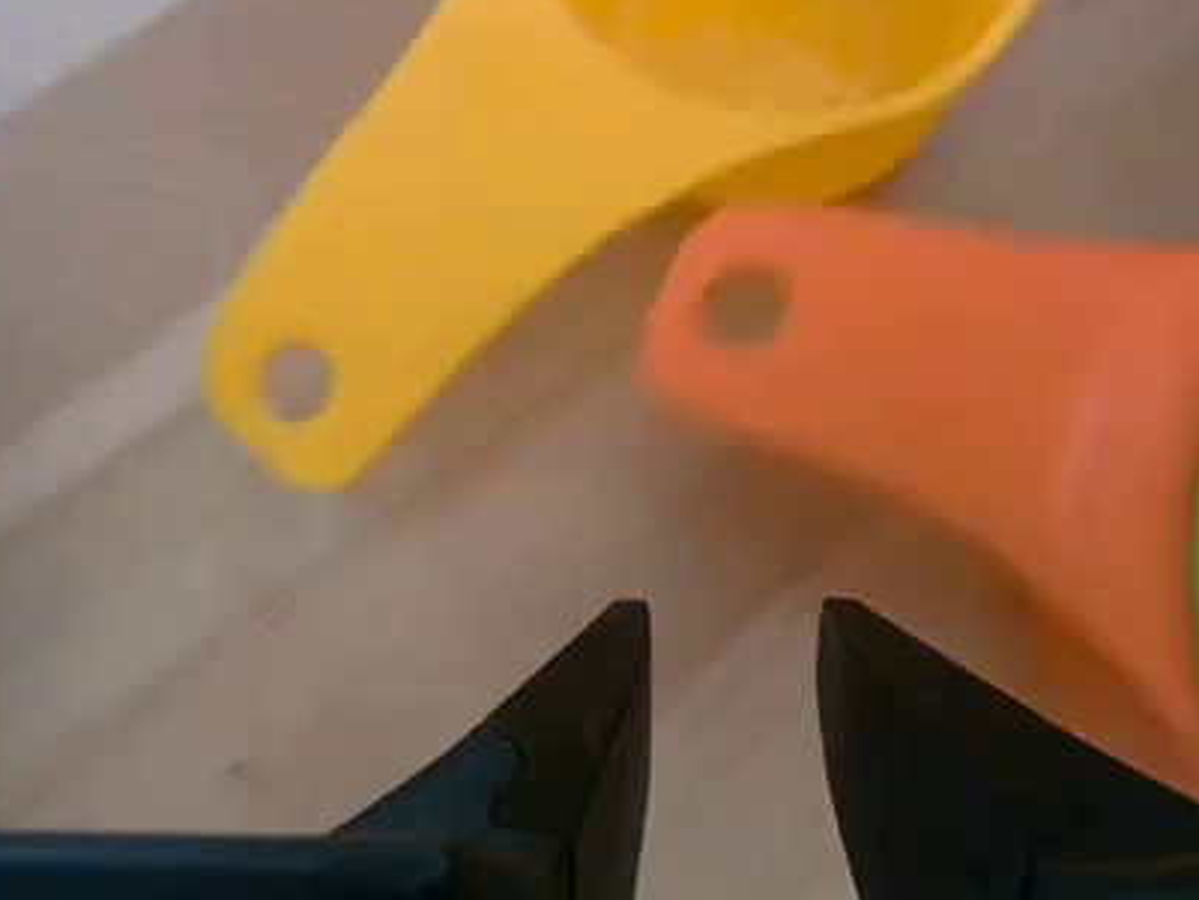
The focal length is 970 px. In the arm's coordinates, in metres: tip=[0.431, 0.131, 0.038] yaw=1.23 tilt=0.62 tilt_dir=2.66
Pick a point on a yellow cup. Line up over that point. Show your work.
Yellow cup: at (722, 40)
Going straight down, the gripper lands at: (682, 660)
Error right in the picture ≈ 0.007 m
Error up in the picture ≈ 0.103 m
Picture right, in the arm's axes = (cos(yaw), sin(yaw)) = (cos(1.23), sin(1.23)) = (0.334, 0.942)
Picture up, in the arm's axes = (-sin(yaw), cos(yaw)) = (-0.942, 0.334)
Move = error right × picture right + error up × picture up = 0.007 × (0.334, 0.942) + 0.103 × (-0.942, 0.334) = (-0.095, 0.041) m
Target = tip + move = (0.431, 0.131) + (-0.095, 0.041) = (0.336, 0.172) m
Length of the move = √((-0.095)² + 0.041²) = 0.103 m
Already lined up (within 0.02 m)? 0.103 ≥ 0.02, so no
